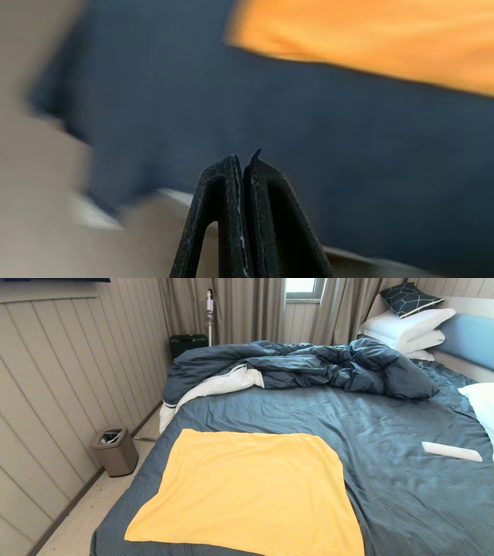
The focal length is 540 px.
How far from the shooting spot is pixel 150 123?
0.437m

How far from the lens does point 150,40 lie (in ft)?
1.202

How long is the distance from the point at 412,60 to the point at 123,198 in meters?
0.283

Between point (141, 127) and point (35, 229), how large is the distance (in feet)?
1.607

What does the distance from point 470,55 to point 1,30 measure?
807mm

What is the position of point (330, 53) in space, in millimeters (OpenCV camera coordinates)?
(52, -54, 360)

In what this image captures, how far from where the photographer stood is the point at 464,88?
37.6cm

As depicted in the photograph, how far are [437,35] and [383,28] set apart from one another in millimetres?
38

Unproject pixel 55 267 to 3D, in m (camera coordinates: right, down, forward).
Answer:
(-0.304, 0.203, 0.819)

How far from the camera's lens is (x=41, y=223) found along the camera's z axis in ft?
2.749

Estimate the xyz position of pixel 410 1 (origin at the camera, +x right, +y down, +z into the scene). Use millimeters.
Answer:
(107, -90, 382)

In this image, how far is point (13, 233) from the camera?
0.823 meters

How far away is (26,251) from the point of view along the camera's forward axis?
2.682ft

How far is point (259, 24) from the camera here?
1.152ft

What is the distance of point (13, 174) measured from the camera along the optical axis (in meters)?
0.853

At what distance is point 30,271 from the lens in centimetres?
80.8

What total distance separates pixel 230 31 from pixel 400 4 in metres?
0.114
